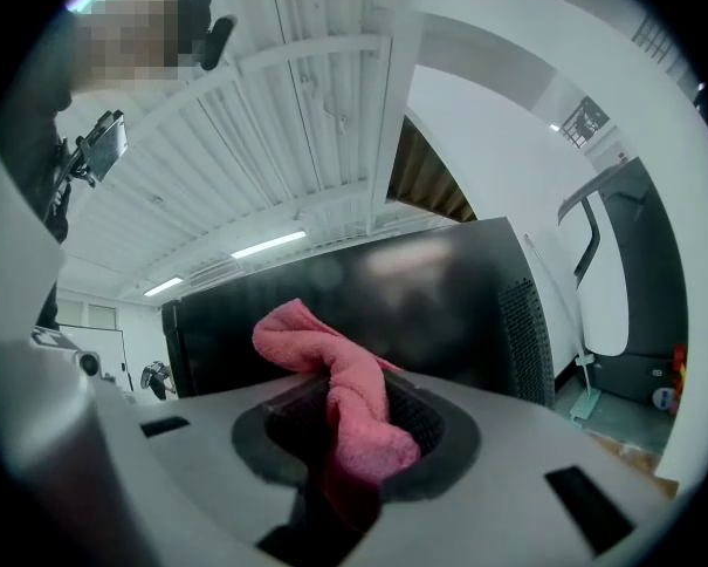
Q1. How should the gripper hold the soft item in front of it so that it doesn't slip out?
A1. Pinch a thick, bunched part firmly

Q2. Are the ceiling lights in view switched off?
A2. No, they're on

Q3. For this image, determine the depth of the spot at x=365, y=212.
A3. 3.12 meters

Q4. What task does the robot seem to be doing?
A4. It seems to be using a cloth to wipe the dark, shiny panel.

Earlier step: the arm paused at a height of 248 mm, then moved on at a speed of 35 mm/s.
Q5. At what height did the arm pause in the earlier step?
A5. 248 mm

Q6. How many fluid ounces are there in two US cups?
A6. 16 fluid ounces

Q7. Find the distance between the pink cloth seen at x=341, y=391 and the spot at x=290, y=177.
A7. 2.43 meters

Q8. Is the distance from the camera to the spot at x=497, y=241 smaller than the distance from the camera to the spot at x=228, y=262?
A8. yes

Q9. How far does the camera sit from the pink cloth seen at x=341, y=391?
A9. 0.08 meters

